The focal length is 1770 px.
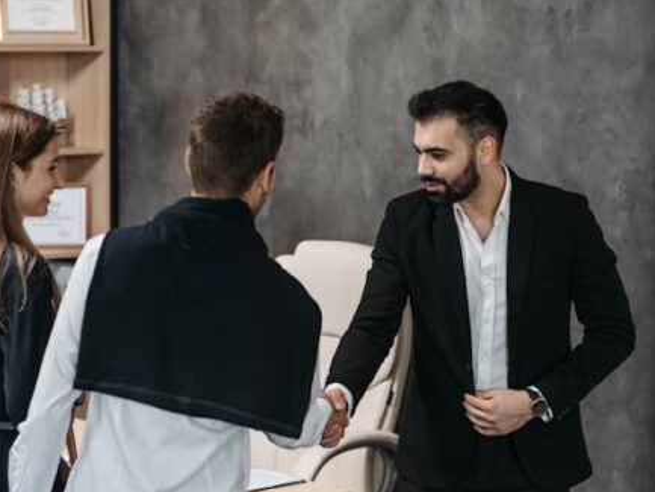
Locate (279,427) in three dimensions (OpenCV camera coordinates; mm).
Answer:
(-78, 293, 2849)

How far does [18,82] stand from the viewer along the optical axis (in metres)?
6.57

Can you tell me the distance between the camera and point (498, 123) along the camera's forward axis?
3.71 meters

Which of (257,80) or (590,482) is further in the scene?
(257,80)

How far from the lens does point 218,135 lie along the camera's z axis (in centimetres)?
281

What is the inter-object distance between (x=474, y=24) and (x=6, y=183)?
2.13 meters

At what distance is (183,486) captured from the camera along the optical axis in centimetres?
283

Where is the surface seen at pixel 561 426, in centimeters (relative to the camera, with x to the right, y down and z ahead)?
(49, 38, 371)

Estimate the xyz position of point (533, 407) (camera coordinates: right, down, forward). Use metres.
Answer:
(0.42, 0.33, 3.61)

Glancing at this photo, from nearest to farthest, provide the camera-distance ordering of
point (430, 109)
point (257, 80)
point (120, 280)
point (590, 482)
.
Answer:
point (120, 280), point (430, 109), point (590, 482), point (257, 80)

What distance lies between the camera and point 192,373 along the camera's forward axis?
277 centimetres

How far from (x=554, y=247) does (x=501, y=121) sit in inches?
11.3

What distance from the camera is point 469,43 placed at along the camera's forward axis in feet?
16.5

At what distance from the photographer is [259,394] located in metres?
2.81

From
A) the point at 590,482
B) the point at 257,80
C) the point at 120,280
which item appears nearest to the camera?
the point at 120,280

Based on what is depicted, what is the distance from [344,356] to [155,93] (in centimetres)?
291

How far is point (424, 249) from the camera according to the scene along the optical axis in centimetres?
376

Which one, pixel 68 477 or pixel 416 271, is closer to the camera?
pixel 68 477

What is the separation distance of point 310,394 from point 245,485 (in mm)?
186

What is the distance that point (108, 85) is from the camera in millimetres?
6554

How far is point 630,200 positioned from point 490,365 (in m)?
0.99

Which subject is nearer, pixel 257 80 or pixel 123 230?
pixel 123 230

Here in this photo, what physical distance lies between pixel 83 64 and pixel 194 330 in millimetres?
4001
